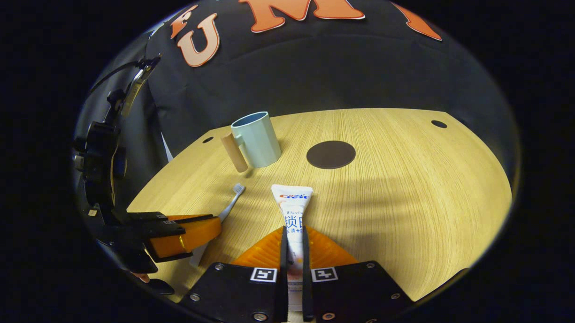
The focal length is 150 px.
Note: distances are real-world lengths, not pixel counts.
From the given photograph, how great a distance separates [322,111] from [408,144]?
13.04 inches

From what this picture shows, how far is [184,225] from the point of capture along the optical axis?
0.122 metres

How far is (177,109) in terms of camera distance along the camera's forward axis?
0.609 metres

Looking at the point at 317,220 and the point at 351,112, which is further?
the point at 351,112

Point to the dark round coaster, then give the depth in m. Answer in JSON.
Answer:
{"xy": [331, 154], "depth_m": 0.265}

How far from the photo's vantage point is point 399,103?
36.0 cm

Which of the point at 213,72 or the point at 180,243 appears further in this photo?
the point at 213,72

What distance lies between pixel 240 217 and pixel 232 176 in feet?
0.398

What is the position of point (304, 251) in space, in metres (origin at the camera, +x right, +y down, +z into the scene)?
(0.012, 0.074, 0.089)

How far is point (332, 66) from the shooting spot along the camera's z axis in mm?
353

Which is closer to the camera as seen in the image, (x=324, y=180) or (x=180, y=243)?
(x=180, y=243)

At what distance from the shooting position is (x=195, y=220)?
146 mm

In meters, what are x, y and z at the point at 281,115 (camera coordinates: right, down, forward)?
(-0.024, -0.204, 0.558)

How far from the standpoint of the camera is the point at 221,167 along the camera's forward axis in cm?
34.6

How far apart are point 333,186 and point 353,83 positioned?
15.17 inches

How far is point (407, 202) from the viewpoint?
136 mm

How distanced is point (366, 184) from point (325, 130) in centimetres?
21.4

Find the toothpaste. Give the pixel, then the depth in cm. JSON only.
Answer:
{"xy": [293, 212], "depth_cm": 14.4}

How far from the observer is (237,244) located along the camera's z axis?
0.157 meters
